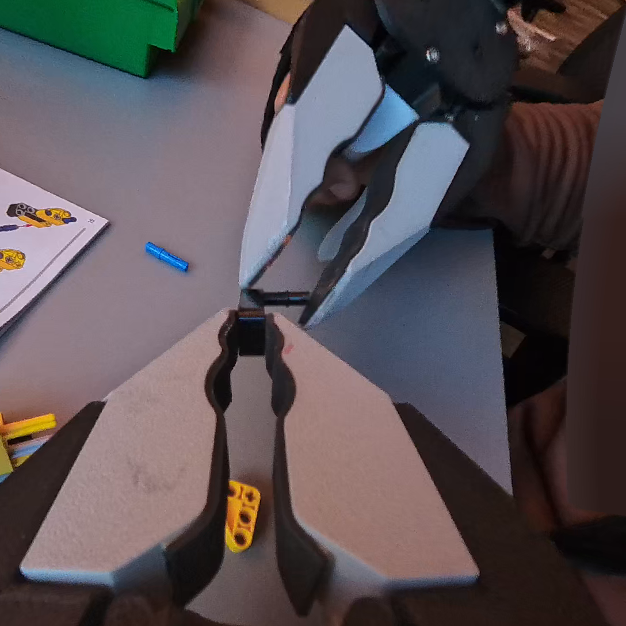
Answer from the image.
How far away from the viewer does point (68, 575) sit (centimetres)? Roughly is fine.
6 cm

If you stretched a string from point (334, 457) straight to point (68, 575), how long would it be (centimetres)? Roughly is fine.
5 cm

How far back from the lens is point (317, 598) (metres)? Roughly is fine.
0.07 m

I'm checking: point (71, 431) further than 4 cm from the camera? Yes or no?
Yes

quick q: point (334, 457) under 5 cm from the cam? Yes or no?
No

